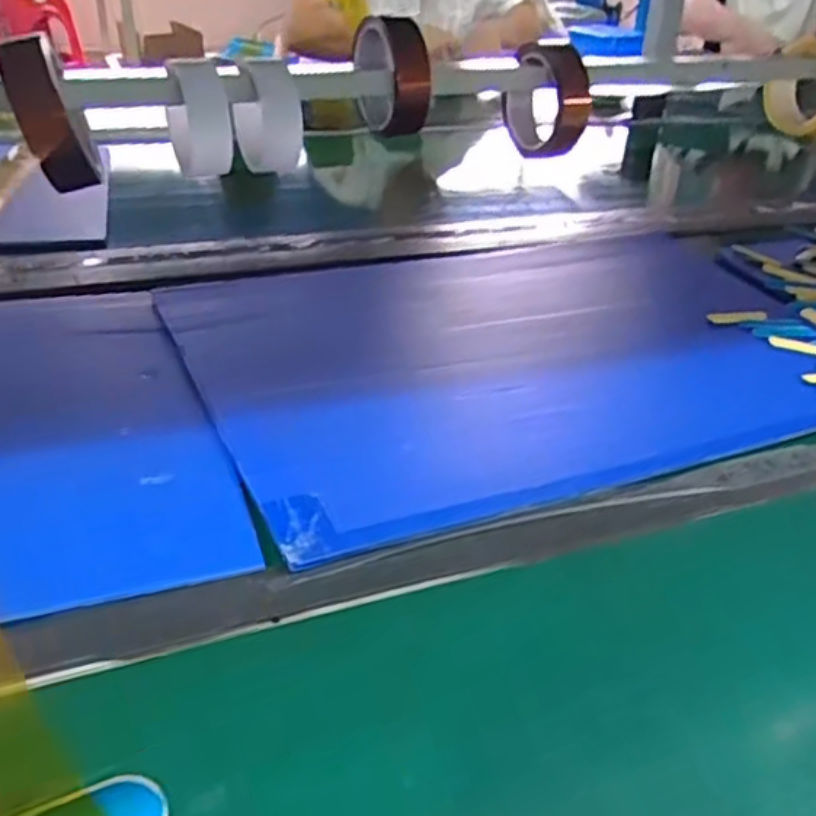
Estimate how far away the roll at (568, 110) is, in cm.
76.9
